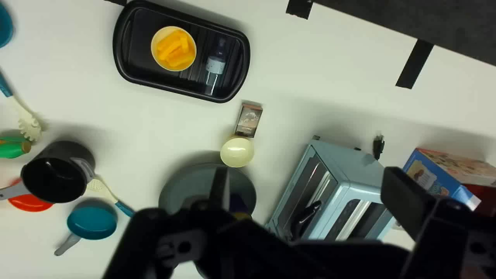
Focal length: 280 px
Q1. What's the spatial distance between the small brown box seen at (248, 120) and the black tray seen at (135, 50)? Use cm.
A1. 27.4

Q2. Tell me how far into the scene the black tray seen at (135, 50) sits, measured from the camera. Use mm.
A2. 551

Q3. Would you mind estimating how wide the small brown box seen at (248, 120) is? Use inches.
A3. 1.9

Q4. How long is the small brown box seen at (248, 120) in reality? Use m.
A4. 0.086

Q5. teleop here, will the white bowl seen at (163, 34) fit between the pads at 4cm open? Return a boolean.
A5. False

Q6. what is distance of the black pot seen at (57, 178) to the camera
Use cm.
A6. 63.8

